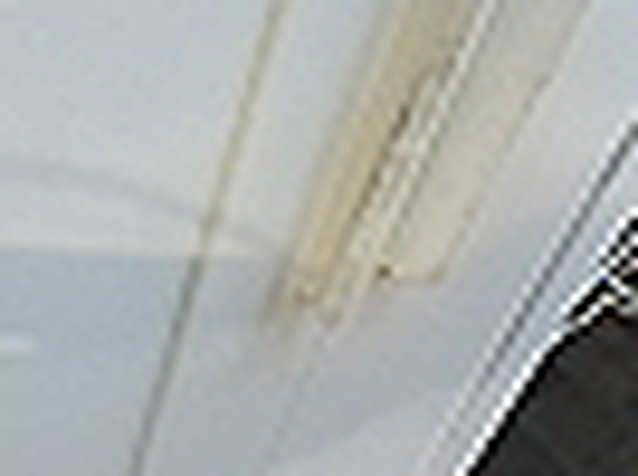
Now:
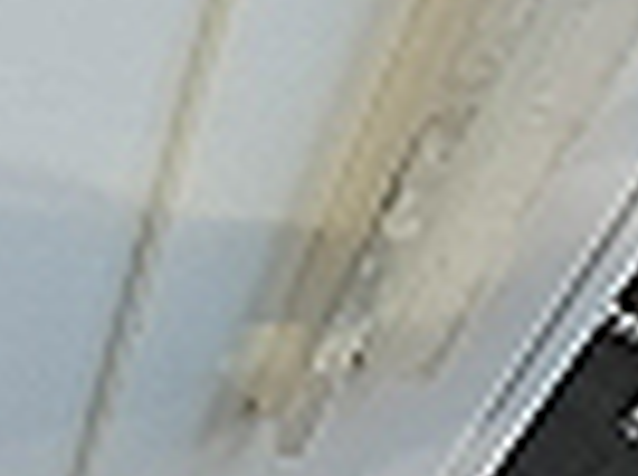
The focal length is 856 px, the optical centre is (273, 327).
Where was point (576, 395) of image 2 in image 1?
[592, 374]
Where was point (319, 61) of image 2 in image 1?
[350, 27]
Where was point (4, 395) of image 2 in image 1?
[134, 259]
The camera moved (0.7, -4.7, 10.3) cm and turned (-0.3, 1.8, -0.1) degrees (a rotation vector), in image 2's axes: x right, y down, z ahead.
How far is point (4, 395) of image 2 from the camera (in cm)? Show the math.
Match in image 1: (134, 259)
Lens distortion: small
Without the rotation = (134, 259) rotated by (0.3, -1.8, 0.1) degrees = (106, 254)
Shift in y = 254 - 395 = -141 px
Pixels from centre = 254 - 327 = -73 px
Depth = (focal length * move down - pixels from centre * move ahead) / shift = (856 * (-4.7) - (-73) * 10.3) / (-141) = (-4023.2 - (-751.9)) / (-141) = -3271.3 / (-141) = 23.2 cm
